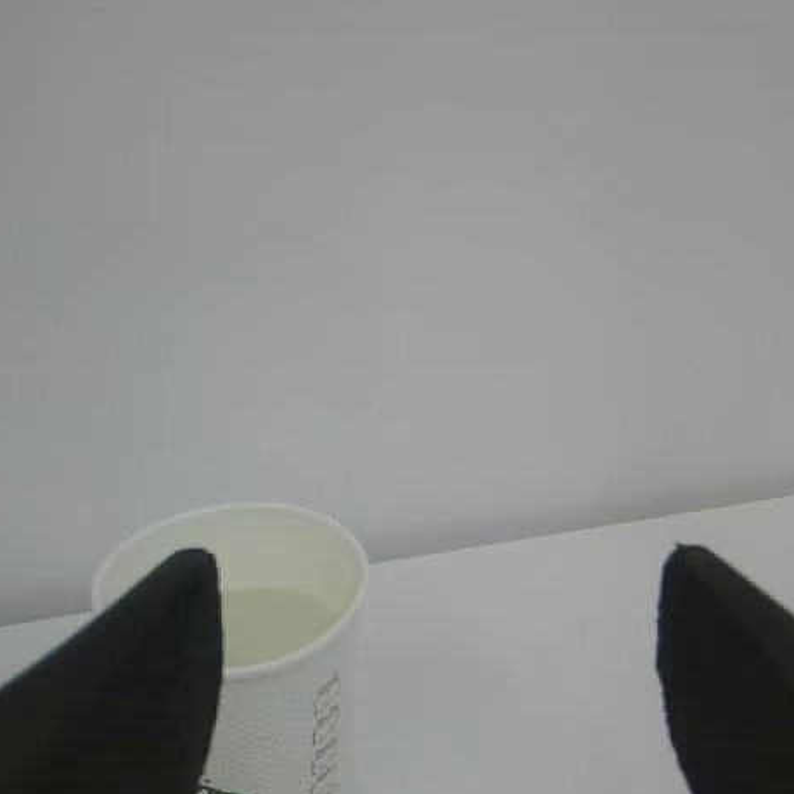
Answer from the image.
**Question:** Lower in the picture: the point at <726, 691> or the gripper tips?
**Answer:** The point at <726, 691>.

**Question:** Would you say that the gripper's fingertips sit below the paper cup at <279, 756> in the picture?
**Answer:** No.

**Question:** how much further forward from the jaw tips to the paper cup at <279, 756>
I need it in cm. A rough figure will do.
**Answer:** 10

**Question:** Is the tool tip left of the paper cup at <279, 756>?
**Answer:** No.

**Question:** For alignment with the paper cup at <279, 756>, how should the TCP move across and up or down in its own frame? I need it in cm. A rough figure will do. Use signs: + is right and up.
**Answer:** -5, -12

